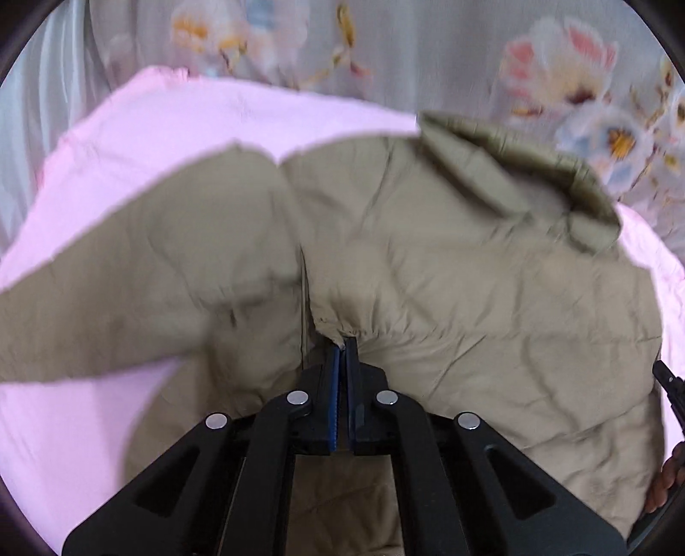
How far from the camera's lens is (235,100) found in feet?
0.872

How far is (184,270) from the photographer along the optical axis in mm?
125

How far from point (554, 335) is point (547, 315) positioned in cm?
1.5

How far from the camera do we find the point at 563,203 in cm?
21.0

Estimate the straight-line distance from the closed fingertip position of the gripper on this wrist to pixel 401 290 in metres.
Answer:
0.044

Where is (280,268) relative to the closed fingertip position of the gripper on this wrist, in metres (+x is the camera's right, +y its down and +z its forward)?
(-0.032, -0.040, 0.007)

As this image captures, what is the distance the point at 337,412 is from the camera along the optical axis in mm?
77

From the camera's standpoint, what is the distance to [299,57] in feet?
0.938

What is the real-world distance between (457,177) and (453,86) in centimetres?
20.6

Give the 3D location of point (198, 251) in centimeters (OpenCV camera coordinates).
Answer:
(-8.0, -1.5, 13.2)

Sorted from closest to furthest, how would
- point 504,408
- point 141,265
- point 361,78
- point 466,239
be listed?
point 504,408 → point 141,265 → point 466,239 → point 361,78

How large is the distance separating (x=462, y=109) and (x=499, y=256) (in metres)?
0.274

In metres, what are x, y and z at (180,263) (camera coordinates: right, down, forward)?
(-0.089, -0.008, 0.127)

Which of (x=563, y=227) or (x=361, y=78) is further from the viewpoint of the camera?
(x=361, y=78)

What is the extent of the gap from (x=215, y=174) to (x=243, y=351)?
12.3cm

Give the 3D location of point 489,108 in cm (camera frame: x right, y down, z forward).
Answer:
(21.6, -24.7, 28.2)

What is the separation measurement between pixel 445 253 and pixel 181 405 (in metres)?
0.173

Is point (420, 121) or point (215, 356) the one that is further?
point (420, 121)

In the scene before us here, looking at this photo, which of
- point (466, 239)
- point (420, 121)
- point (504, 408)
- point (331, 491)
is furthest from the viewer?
point (420, 121)

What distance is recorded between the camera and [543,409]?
0.330 ft

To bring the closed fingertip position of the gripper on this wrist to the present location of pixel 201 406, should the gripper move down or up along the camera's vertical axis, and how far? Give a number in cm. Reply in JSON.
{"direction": "down", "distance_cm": 2.4}

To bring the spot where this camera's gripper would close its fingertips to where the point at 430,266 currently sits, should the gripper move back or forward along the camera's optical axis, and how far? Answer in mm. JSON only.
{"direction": "forward", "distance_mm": 22}

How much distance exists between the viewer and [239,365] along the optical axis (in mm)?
109

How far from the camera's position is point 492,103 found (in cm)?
27.3

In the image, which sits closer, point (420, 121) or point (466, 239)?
point (466, 239)

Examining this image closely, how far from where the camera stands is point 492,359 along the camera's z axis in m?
0.121

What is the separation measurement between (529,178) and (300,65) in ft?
1.144
